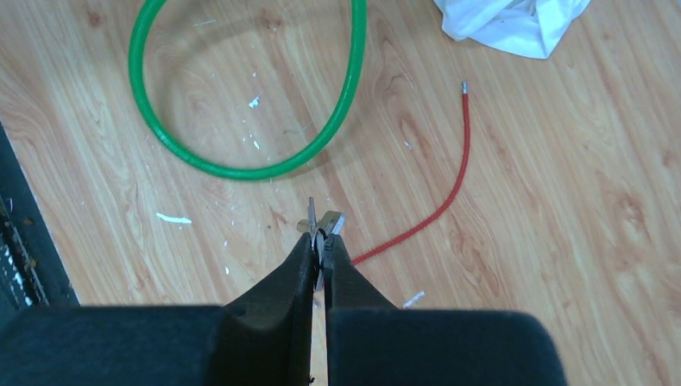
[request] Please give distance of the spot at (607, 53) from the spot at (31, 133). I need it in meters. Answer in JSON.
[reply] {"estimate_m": 0.595}
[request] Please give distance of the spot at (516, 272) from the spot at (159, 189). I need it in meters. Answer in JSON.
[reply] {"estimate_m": 0.369}
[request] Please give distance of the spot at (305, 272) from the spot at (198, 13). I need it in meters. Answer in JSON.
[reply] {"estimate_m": 0.357}
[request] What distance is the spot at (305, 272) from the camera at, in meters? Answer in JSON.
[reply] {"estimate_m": 0.101}
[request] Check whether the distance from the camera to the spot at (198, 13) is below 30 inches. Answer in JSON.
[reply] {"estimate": true}
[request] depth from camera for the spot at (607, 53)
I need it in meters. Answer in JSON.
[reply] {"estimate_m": 0.404}
